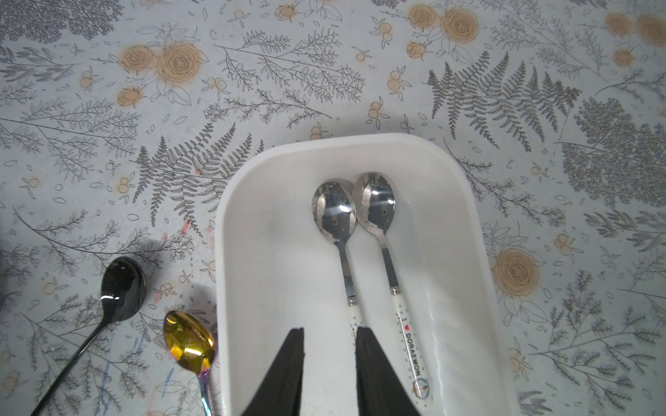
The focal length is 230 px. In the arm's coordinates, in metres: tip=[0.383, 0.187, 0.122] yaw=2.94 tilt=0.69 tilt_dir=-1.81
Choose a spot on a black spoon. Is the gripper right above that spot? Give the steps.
Black spoon: at (123, 282)
Where the gripper would land: (327, 302)
Offset right in the picture ≈ -0.155 m
Offset up in the picture ≈ 0.014 m
Picture right, in the arm's axes = (cos(yaw), sin(yaw)) = (cos(2.94), sin(2.94)) = (-0.980, 0.200)
Picture up, in the arm's axes = (-sin(yaw), cos(yaw)) = (-0.200, -0.980)
Move = offset right × picture right + offset up × picture up = -0.155 × (-0.980, 0.200) + 0.014 × (-0.200, -0.980) = (0.149, -0.045) m
New position = tip + move = (0.383, 0.187) + (0.149, -0.045) = (0.532, 0.142) m
Distance to move = √(0.149² + (-0.045)²) = 0.156 m
Lined up (within 0.02 m)? 0.156 ≥ 0.02, so no
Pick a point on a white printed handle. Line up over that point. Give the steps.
White printed handle: at (417, 369)
Where the gripper would land: (327, 302)
Offset right in the picture ≈ 0.071 m
Offset up in the picture ≈ -0.046 m
Picture right, in the arm's axes = (cos(yaw), sin(yaw)) = (cos(2.94), sin(2.94)) = (-0.980, 0.200)
Picture up, in the arm's axes = (-sin(yaw), cos(yaw)) = (-0.200, -0.980)
Move = offset right × picture right + offset up × picture up = 0.071 × (-0.980, 0.200) + (-0.046) × (-0.200, -0.980) = (-0.060, 0.059) m
New position = tip + move = (0.383, 0.187) + (-0.060, 0.059) = (0.323, 0.246) m
Distance to move = √((-0.060)² + 0.059²) = 0.084 m
Lined up already (within 0.02 m)? 0.084 ≥ 0.02, so no
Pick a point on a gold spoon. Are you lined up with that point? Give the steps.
Gold spoon: at (190, 344)
Where the gripper would land: (327, 302)
Offset right in the picture ≈ -0.103 m
Offset up in the picture ≈ -0.027 m
Picture right, in the arm's axes = (cos(yaw), sin(yaw)) = (cos(2.94), sin(2.94)) = (-0.980, 0.200)
Picture up, in the arm's axes = (-sin(yaw), cos(yaw)) = (-0.200, -0.980)
Move = offset right × picture right + offset up × picture up = -0.103 × (-0.980, 0.200) + (-0.027) × (-0.200, -0.980) = (0.106, 0.006) m
New position = tip + move = (0.383, 0.187) + (0.106, 0.006) = (0.489, 0.193) m
Distance to move = √(0.106² + 0.006²) = 0.106 m
Lined up (within 0.02 m)? 0.106 ≥ 0.02, so no
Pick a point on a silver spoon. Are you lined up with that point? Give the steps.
Silver spoon: at (373, 192)
Where the gripper would land: (327, 302)
Offset right in the picture ≈ 0.035 m
Offset up in the picture ≈ 0.082 m
Picture right, in the arm's axes = (cos(yaw), sin(yaw)) = (cos(2.94), sin(2.94)) = (-0.980, 0.200)
Picture up, in the arm's axes = (-sin(yaw), cos(yaw)) = (-0.200, -0.980)
Move = offset right × picture right + offset up × picture up = 0.035 × (-0.980, 0.200) + 0.082 × (-0.200, -0.980) = (-0.051, -0.073) m
New position = tip + move = (0.383, 0.187) + (-0.051, -0.073) = (0.332, 0.114) m
Distance to move = √((-0.051)² + (-0.073)²) = 0.089 m
Lined up (within 0.02 m)? 0.089 ≥ 0.02, so no
